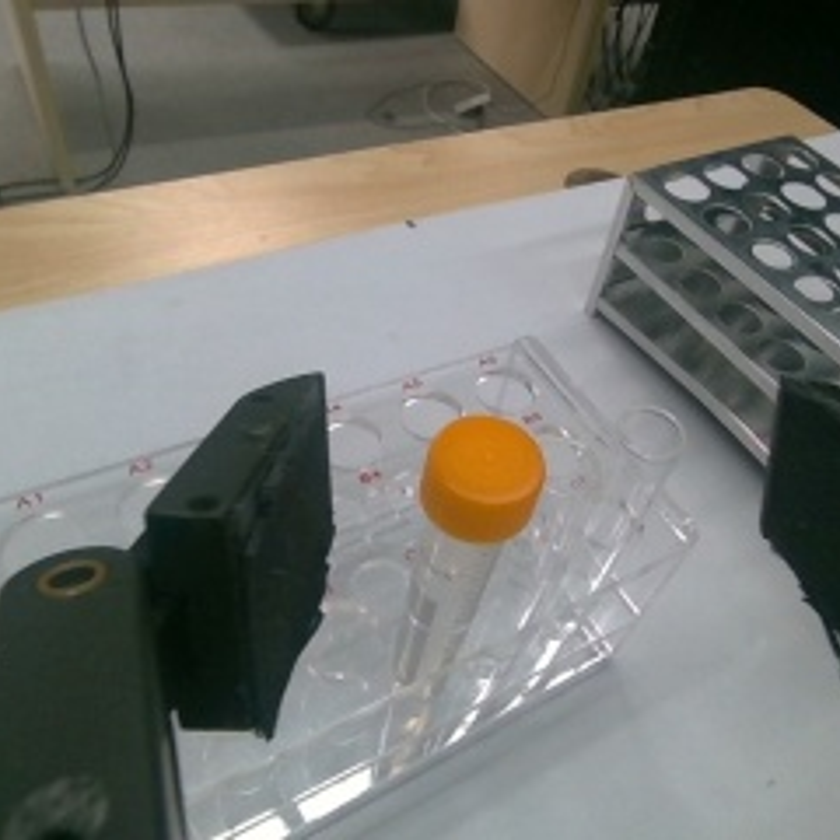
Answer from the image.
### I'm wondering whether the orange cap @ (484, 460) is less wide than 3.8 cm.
Yes.

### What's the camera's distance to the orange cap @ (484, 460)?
~13.0 cm.

